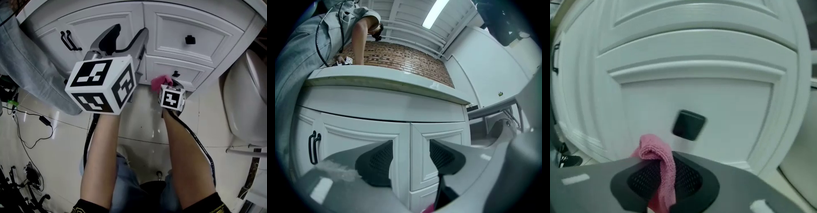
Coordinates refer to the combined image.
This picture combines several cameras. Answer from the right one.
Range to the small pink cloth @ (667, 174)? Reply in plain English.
Measured from the camera, the small pink cloth @ (667, 174) is 79 millimeters away.
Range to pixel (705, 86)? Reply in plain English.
Measured from the camera, pixel (705, 86) is 95 millimeters away.
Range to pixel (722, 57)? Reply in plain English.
Measured from the camera, pixel (722, 57) is 79 millimeters away.
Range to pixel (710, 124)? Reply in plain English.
Measured from the camera, pixel (710, 124) is 106 millimeters away.
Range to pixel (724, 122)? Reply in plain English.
Measured from the camera, pixel (724, 122) is 104 millimeters away.
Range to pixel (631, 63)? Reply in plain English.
Measured from the camera, pixel (631, 63) is 85 millimeters away.
